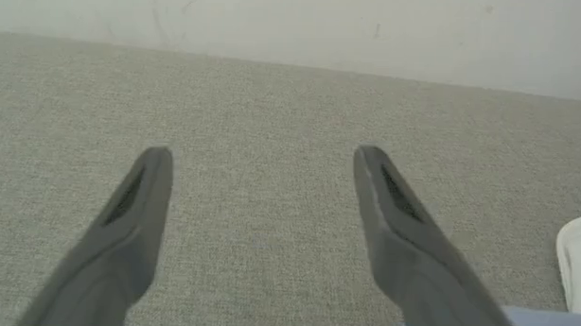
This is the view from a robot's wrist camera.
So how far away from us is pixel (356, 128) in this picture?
34.5 centimeters

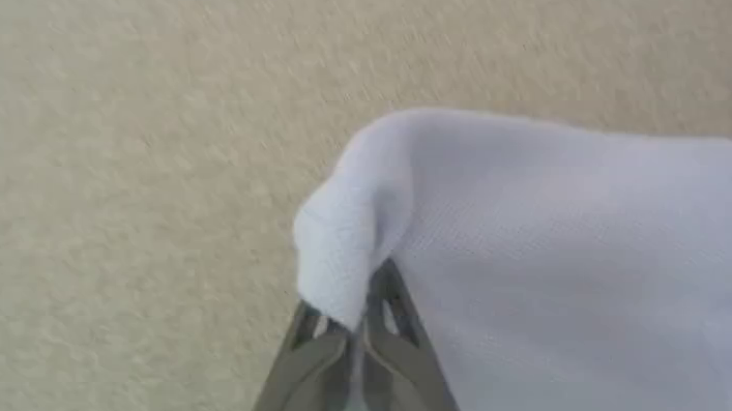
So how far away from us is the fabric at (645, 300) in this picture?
15.6 centimeters

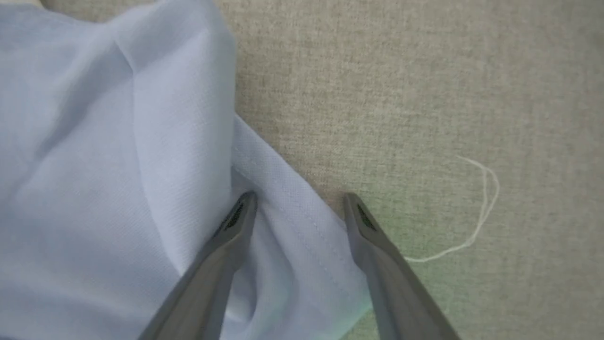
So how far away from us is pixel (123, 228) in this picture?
9.1 centimeters

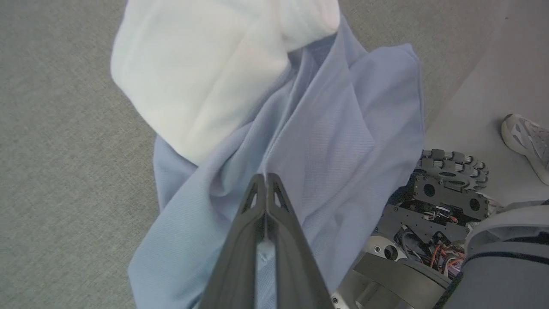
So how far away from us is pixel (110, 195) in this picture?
14.9 centimeters

